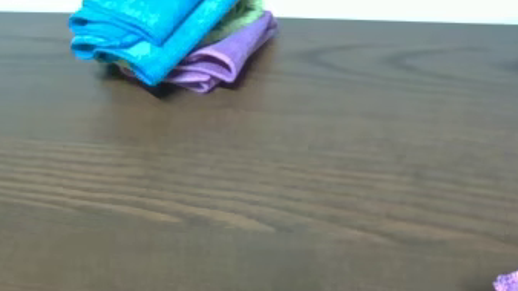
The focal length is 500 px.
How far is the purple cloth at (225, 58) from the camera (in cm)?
44.7
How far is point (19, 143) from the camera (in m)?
0.42
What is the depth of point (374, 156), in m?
0.38
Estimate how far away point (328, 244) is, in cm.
31.5
